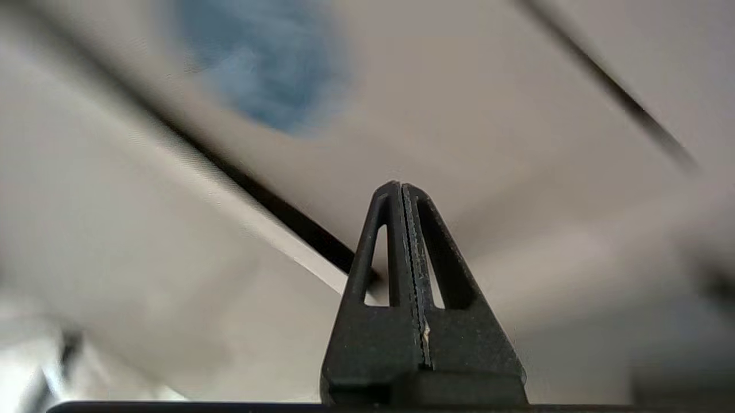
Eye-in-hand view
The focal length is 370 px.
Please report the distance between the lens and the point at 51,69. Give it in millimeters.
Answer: roughly 218 mm
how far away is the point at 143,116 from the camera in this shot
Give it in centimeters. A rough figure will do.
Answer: roughly 22 cm
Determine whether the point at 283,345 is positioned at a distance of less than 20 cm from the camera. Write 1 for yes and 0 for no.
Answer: 0
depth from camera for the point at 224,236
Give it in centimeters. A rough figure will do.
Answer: roughly 26 cm
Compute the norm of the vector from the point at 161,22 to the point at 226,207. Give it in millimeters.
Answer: roughly 108 mm
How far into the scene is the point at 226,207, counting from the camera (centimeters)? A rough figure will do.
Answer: roughly 24 cm
